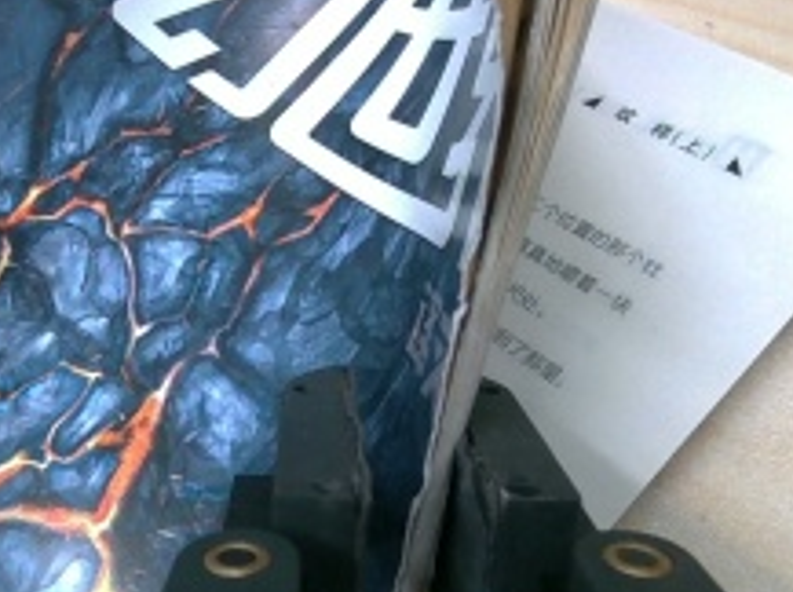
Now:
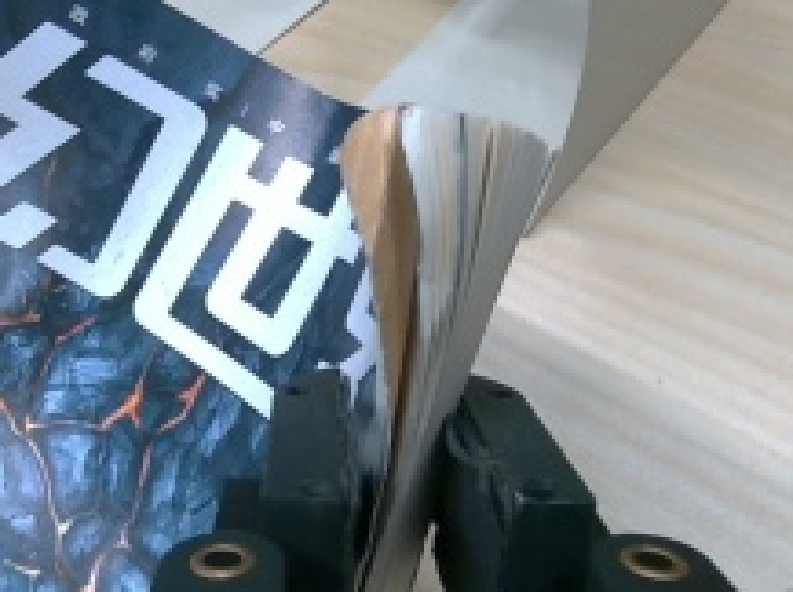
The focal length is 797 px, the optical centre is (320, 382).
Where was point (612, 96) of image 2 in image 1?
out of view
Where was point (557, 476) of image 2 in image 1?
on the gripper
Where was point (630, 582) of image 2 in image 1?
on the gripper
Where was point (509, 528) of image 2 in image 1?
on the gripper
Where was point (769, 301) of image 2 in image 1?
out of view
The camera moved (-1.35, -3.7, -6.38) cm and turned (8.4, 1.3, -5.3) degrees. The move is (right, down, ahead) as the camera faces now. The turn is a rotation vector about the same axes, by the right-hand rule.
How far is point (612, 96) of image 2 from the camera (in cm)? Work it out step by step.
Match in image 1: out of view, so can't triangulate
Estimated depth ≈ 23.7 cm
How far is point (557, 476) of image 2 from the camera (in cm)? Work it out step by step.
Match in image 1: it moves with the camera, so can't triangulate
Estimated depth ≈ 7.8 cm
